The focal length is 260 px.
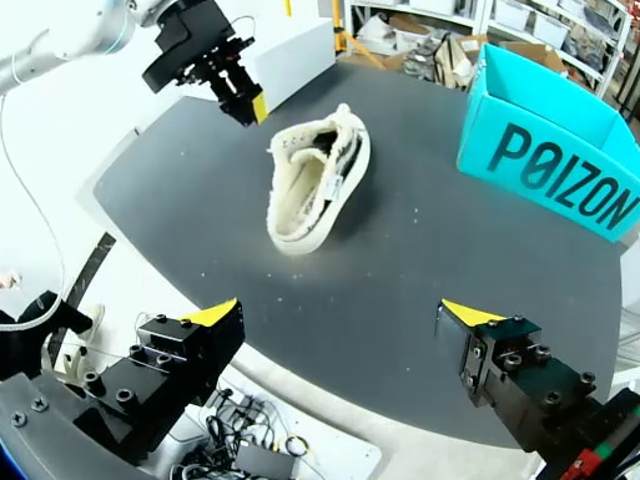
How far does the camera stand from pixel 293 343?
0.299 m

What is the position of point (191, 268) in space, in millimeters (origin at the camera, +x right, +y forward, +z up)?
(-193, 363, -46)

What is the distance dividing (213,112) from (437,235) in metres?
0.566

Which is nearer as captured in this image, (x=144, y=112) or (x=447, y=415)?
(x=447, y=415)

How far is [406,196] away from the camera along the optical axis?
0.379 meters

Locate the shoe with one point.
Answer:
[312, 182]

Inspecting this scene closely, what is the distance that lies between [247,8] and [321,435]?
2.383 m

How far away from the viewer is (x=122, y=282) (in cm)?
122.5

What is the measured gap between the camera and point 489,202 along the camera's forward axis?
35.5cm

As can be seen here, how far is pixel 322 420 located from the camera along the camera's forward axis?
2.675 feet

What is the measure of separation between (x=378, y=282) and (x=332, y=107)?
0.385m

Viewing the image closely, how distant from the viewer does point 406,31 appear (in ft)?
5.563

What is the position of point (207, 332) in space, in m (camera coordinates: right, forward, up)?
(-0.040, 0.084, -0.033)

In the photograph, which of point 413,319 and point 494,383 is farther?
point 413,319

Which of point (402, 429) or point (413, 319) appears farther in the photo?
point (402, 429)

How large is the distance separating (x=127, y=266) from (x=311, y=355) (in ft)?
4.955

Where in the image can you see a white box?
(297, 43)

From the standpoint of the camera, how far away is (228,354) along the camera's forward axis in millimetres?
100

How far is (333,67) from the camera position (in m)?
0.606
